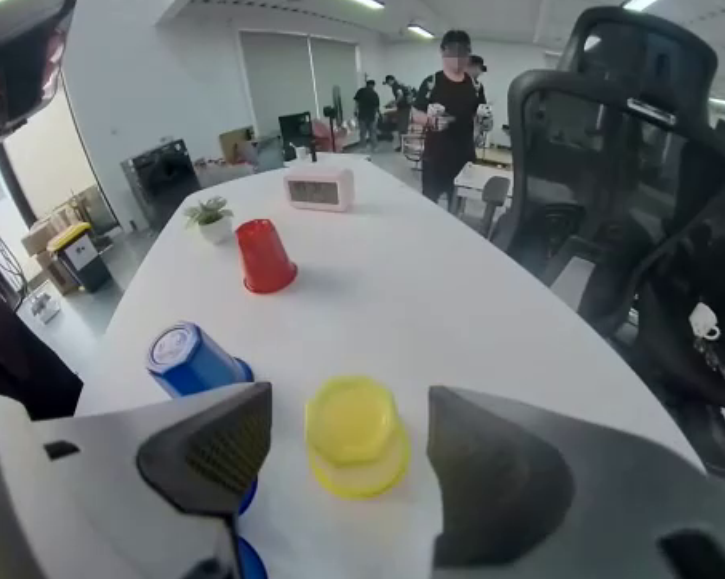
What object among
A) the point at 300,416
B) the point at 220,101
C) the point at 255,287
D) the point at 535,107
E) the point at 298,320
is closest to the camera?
the point at 300,416

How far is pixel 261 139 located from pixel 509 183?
10.899ft

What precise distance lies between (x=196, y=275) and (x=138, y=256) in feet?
7.939

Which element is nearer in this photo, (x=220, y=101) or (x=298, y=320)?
(x=298, y=320)

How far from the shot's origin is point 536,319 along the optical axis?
0.237 metres

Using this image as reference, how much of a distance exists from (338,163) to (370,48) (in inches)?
232.36

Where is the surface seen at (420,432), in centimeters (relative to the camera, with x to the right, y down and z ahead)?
(4.4, 11.0, 16.9)

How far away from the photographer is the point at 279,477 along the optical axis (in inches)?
5.73

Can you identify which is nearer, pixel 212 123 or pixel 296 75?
pixel 212 123

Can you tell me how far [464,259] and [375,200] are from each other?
0.239 metres

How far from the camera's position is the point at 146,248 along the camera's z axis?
1.867 m

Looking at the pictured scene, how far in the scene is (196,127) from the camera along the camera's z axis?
237.0 cm

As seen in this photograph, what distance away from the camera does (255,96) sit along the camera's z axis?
2.860m

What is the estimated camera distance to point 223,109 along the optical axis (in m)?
2.544

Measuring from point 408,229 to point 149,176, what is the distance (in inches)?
103.01

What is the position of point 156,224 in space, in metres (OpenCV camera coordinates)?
(-2.193, -0.656, 1.992)

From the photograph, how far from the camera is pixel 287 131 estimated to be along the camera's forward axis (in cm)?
329.2

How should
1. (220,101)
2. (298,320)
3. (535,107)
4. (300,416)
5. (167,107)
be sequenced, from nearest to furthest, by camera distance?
(300,416) → (298,320) → (535,107) → (167,107) → (220,101)

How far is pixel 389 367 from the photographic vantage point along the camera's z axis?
0.212m

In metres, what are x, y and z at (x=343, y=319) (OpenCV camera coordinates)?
(-0.020, 0.032, 0.254)

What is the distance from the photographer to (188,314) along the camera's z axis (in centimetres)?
26.3

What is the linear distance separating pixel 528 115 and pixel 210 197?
2.644ft
